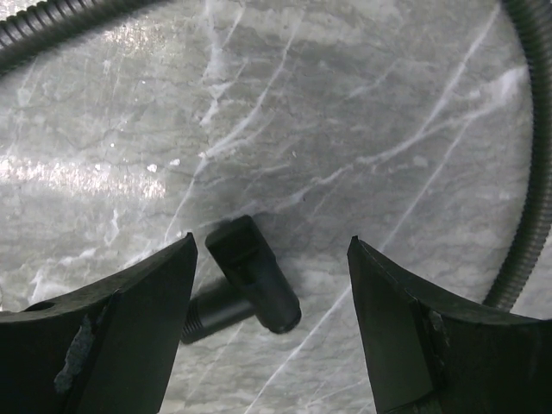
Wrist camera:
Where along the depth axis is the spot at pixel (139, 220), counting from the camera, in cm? Approximately 16.5 centimetres
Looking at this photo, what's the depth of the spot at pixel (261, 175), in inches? Approximately 6.5 inches
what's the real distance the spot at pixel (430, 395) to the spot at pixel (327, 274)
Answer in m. Approximately 0.122 metres
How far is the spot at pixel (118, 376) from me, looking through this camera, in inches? Approximately 3.3 inches
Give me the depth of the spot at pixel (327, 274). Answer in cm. Approximately 19.2 centimetres
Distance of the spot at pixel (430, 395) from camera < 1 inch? Nope
